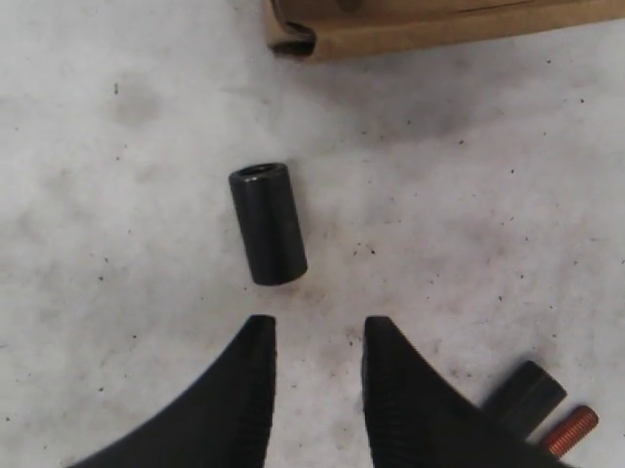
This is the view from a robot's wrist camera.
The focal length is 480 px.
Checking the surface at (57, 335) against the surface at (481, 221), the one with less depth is the surface at (57, 335).
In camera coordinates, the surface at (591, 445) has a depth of twenty-two centimetres.
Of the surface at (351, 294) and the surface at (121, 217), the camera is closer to the surface at (121, 217).
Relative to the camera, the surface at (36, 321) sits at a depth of fourteen centimetres.
